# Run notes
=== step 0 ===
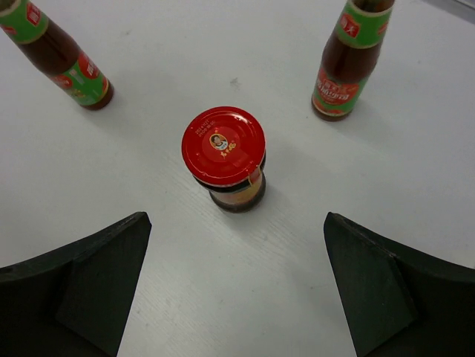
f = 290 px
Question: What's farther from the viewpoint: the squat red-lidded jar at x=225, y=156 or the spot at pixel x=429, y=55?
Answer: I think the spot at pixel x=429, y=55.

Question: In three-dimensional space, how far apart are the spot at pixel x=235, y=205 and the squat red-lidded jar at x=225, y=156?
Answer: Around 0.110 metres, point to point.

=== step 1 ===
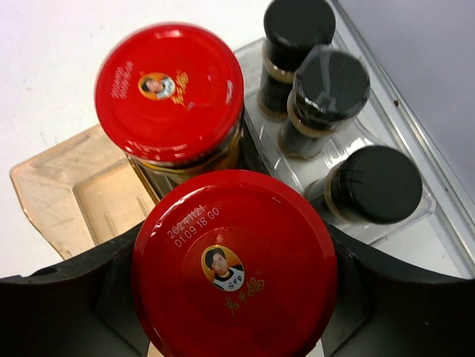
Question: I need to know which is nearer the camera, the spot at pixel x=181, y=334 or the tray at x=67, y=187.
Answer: It's the spot at pixel x=181, y=334.

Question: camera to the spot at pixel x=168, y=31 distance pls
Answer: I'd estimate 0.128 metres.

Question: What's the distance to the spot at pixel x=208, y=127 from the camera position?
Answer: Estimated at 0.119 metres.

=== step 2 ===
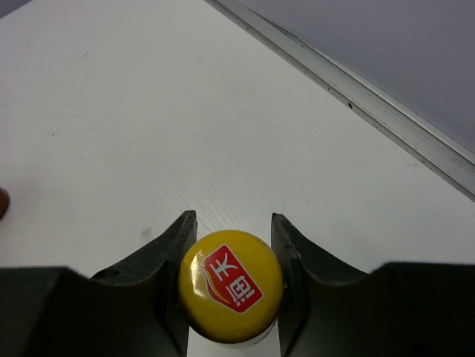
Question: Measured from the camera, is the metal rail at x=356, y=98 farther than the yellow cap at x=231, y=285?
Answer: Yes.

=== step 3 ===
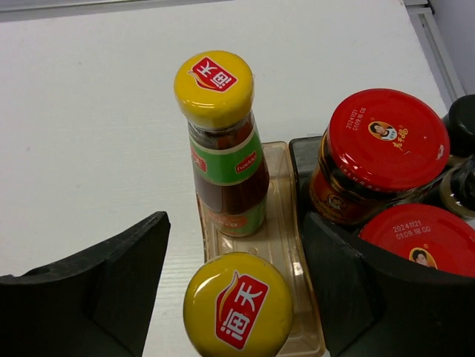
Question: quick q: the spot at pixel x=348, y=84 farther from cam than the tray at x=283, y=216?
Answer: Yes.

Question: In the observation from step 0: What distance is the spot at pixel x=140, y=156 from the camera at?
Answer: I'd say 0.377 metres.

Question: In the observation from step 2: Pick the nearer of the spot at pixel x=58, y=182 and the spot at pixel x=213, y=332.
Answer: The spot at pixel x=213, y=332.

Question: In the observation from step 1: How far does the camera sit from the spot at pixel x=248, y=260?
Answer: Approximately 0.090 metres.

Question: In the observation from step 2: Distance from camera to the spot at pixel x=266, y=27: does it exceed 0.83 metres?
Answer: No.

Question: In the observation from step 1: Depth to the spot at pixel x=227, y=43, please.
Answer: I'd estimate 0.281 metres.

